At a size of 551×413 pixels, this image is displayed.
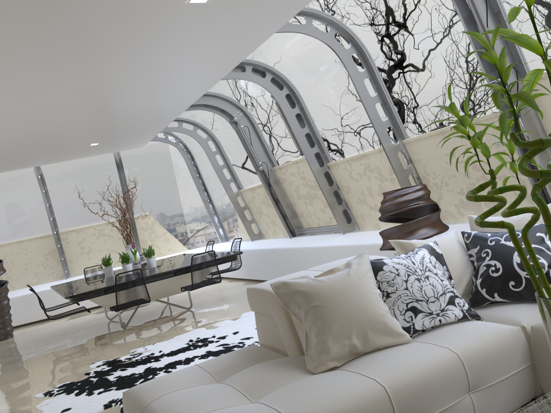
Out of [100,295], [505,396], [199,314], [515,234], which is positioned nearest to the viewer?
[515,234]

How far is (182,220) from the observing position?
11430mm

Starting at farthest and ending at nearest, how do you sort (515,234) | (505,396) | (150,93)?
(150,93) > (505,396) > (515,234)

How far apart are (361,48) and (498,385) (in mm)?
4023

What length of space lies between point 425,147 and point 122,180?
691cm

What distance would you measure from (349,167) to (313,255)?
1483mm

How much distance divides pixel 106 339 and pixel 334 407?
5.65m

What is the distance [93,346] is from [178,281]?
1447mm

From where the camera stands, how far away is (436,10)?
4.71 metres

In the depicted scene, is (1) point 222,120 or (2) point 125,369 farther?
(1) point 222,120

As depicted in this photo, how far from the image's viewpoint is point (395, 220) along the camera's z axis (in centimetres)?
522

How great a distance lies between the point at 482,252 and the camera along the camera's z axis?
10.3ft

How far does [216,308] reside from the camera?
7732 millimetres

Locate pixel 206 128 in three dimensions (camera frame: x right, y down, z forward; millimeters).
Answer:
(-1281, -1459, 9611)

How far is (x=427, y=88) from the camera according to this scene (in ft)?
17.1

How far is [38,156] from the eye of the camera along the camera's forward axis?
8.33m

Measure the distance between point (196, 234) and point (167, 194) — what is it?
113 centimetres

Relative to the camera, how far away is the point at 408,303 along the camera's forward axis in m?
2.85

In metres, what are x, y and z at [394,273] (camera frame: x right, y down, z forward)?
(0.68, 0.38, 2.95)

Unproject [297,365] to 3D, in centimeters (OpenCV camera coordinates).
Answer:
(12, 84, 274)

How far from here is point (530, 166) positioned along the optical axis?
174 inches

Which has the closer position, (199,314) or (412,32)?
(412,32)

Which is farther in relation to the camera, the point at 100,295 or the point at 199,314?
the point at 199,314
